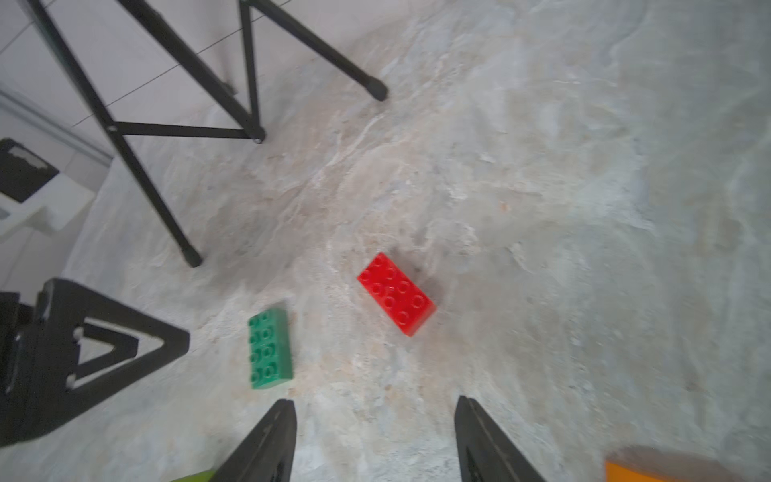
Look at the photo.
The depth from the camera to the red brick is 21.8 centimeters.
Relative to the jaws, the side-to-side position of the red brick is 1.7 centimeters right.
